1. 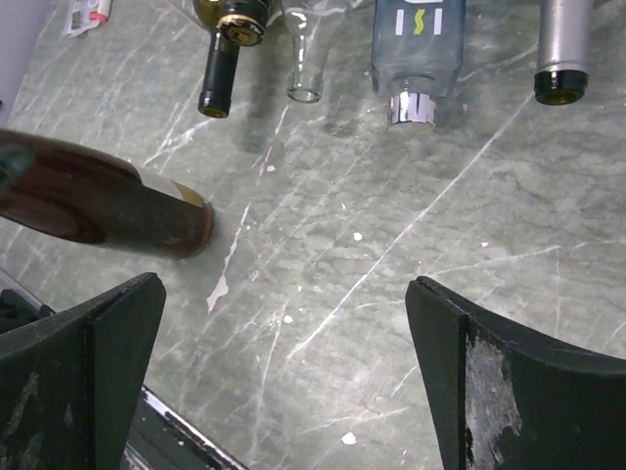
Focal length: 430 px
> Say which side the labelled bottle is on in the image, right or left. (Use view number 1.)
right
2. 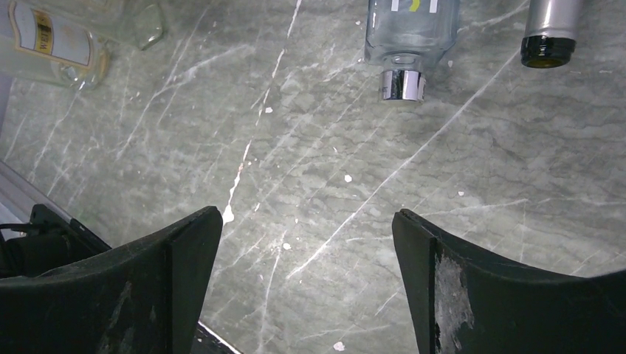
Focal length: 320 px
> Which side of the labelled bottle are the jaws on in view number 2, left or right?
left
